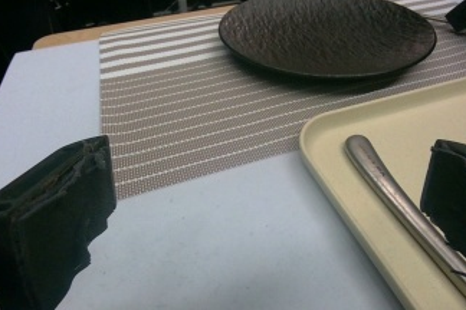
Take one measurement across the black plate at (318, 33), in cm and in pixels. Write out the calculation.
True size ≈ 20.0 cm
Edges: (220, 35), (435, 35)
Apparent size = 435 - 220 = 215 px
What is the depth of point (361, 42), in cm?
31.2
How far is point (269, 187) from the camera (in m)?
0.191
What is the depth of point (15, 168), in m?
0.211
